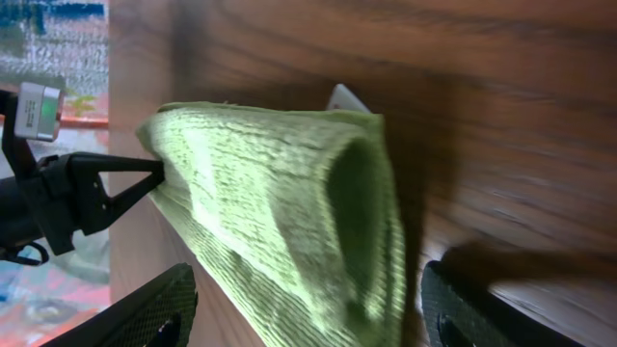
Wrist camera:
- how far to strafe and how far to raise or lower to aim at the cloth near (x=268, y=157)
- 12 mm left / 33 mm up
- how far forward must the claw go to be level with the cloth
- 23 mm
